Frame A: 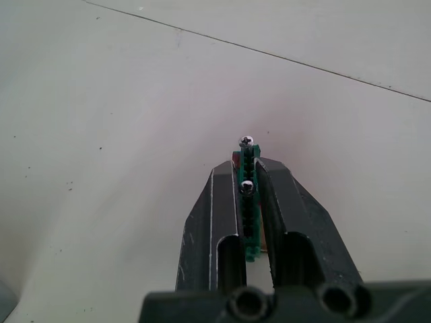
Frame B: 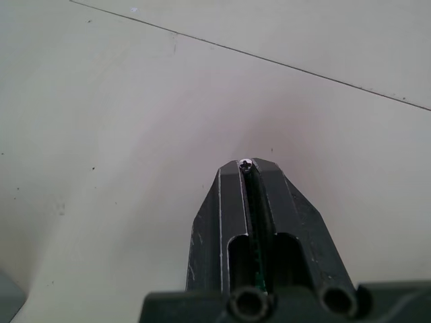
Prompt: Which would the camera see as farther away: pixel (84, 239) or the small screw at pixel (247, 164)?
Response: Pixel (84, 239)

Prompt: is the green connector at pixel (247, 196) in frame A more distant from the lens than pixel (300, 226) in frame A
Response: Yep

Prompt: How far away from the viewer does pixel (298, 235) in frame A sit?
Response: Around 62 millimeters

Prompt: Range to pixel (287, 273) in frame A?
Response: Around 66 millimeters

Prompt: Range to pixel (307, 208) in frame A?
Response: Around 69 millimeters

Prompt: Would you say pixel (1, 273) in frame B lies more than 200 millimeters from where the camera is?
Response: Nope

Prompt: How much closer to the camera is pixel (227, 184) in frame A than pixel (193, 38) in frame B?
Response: 82 millimeters

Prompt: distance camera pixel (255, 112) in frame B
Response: Around 131 millimeters

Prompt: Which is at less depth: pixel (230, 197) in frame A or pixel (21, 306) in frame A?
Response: Pixel (230, 197) in frame A

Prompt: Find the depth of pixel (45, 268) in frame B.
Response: Around 108 millimeters

